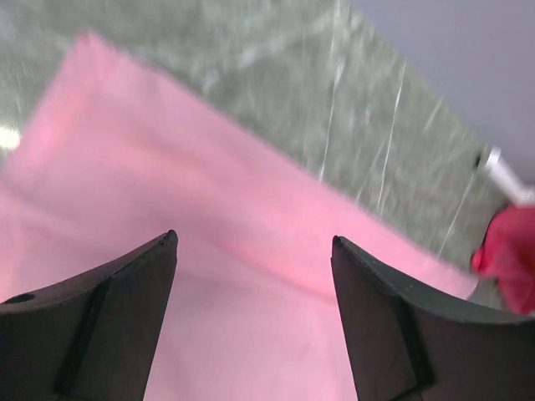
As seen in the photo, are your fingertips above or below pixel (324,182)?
below
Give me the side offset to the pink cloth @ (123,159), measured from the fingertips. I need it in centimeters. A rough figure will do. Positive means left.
+10
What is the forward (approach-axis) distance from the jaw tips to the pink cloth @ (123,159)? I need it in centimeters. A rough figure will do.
9
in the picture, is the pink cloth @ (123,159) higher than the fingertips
yes
